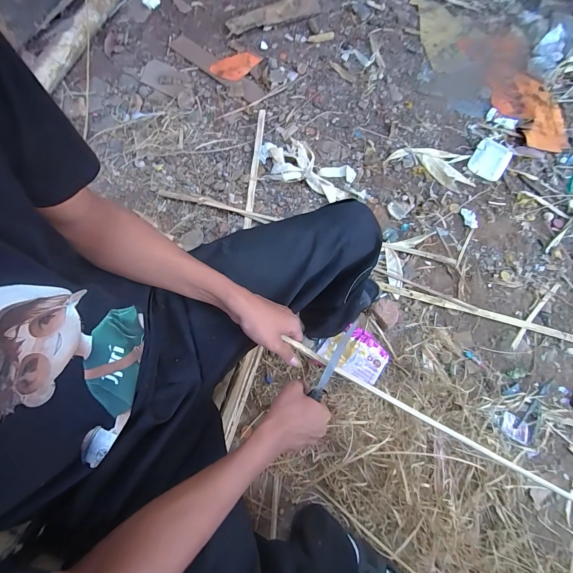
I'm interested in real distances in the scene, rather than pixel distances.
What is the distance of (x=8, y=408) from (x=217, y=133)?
110.9cm

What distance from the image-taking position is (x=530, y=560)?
0.701 meters

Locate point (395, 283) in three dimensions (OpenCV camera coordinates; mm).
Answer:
(337, -10, 923)

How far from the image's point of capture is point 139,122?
1.110 m

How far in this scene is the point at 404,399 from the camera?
0.802 metres

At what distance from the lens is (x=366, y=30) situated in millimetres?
1336

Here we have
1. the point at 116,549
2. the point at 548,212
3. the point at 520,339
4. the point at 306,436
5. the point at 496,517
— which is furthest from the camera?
the point at 548,212

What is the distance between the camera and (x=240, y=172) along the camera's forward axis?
1048 millimetres

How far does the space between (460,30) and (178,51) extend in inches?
49.83

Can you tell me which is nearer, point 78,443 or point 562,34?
point 78,443

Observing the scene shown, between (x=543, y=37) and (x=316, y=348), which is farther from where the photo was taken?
(x=543, y=37)

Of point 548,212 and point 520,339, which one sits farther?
point 548,212

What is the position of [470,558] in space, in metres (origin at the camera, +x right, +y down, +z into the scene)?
(0.425, 0.627, 0.686)

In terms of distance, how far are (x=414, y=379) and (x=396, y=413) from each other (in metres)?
0.108

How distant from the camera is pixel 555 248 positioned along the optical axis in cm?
100.1

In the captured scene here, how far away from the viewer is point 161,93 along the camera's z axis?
3.851 ft

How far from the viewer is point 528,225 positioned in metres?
1.019

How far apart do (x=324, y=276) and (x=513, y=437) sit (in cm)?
78.2

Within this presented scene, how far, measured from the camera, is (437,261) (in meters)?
0.960

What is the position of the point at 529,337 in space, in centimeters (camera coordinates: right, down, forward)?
(73.1, 15.2, 89.3)

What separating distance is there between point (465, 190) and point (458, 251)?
9.90 inches

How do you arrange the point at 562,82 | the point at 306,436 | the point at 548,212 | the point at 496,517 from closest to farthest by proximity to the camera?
the point at 306,436 → the point at 496,517 → the point at 548,212 → the point at 562,82

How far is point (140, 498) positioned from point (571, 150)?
1.682 meters
